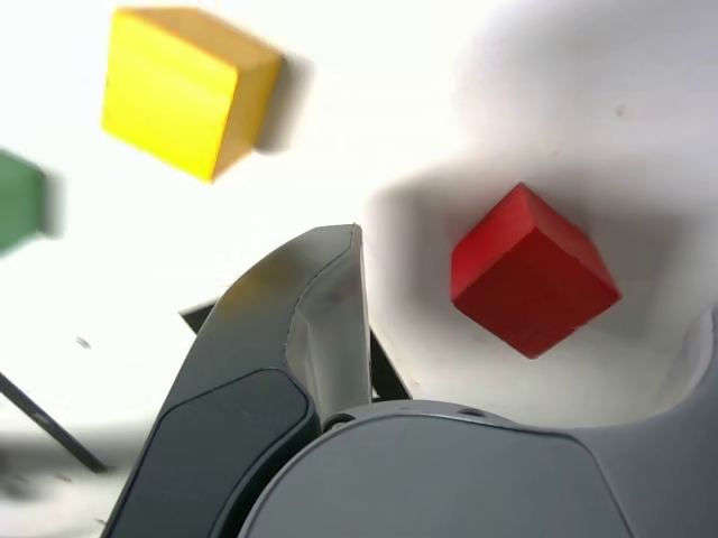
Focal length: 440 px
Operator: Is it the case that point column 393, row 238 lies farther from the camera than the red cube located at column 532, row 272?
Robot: yes
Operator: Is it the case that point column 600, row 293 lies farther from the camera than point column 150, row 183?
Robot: no
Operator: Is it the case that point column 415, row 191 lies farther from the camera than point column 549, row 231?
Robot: yes
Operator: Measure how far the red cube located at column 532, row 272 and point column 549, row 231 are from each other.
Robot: About 1.4 cm, straight-line.
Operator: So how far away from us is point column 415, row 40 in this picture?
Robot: It's roughly 15.0 cm from the lens.
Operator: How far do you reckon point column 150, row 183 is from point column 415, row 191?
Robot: approx 12.1 cm
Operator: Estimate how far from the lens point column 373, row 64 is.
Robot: The camera is 15.7 cm from point column 373, row 64.
